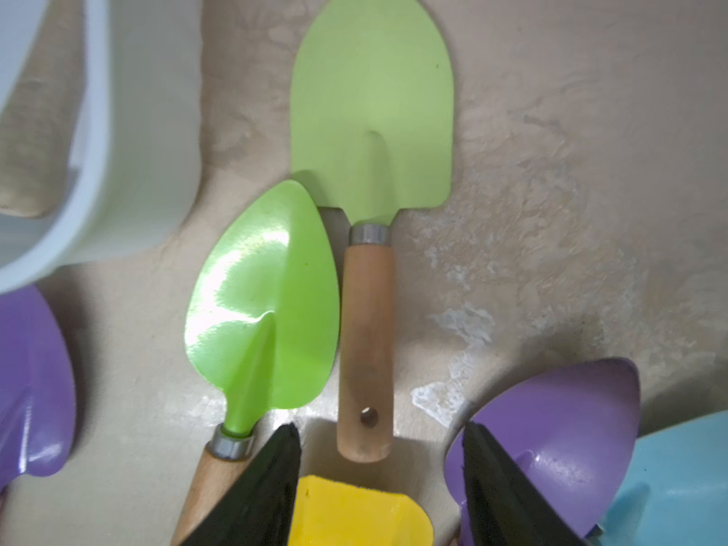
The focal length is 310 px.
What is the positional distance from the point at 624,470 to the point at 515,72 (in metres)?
0.180

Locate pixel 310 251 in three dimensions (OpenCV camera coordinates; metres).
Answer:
(-0.025, -0.009, 0.144)

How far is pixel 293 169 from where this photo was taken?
0.149 m

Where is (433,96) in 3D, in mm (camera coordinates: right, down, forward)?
(33, -78, 142)

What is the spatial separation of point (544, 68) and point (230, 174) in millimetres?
159

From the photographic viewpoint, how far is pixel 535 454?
0.477ft

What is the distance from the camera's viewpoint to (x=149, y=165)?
11.1 cm

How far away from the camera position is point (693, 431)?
5.20 inches

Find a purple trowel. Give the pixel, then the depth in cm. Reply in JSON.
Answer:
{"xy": [558, 426], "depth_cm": 13.9}

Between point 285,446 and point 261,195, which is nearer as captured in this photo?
point 285,446

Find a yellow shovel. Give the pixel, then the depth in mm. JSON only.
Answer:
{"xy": [354, 515], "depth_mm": 145}

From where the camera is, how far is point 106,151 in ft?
0.290

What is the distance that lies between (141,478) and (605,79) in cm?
29.8

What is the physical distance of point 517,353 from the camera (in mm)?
150

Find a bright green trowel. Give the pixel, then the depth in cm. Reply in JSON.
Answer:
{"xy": [264, 307], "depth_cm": 15.6}

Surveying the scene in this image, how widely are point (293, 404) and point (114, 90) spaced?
134 mm

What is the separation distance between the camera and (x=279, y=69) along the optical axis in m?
0.149

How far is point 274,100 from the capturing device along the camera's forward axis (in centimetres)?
15.0

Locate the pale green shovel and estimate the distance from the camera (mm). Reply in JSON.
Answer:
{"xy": [371, 118], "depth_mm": 146}
